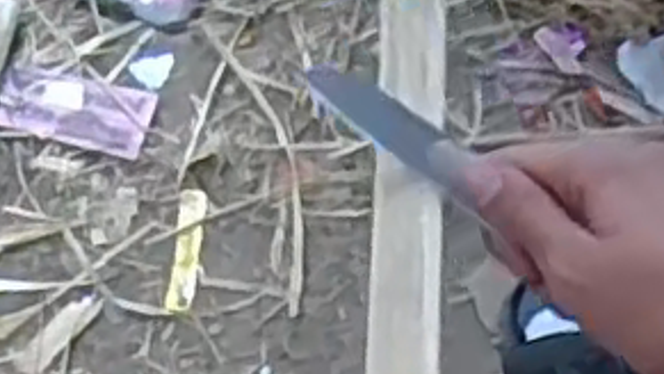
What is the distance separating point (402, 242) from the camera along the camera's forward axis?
0.431 meters

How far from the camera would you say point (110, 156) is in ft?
3.028

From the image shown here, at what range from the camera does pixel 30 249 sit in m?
0.895

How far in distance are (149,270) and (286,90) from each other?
17.3 centimetres

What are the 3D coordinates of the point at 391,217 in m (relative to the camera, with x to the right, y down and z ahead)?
(0.020, 0.010, 0.435)

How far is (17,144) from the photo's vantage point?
3.026ft

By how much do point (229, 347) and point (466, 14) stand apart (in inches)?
12.44

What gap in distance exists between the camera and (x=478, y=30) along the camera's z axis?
0.985 metres

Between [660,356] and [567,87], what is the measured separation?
1.947ft

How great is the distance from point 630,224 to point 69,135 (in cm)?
59.8

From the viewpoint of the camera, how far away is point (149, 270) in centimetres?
89.3

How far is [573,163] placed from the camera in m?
0.429

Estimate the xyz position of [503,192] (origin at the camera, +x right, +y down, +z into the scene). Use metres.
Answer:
(0.057, 0.002, 0.435)

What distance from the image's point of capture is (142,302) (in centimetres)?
88.4

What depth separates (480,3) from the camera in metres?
0.992

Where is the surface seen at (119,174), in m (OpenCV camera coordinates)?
(-0.153, -0.009, 0.919)

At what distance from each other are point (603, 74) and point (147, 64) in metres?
0.338
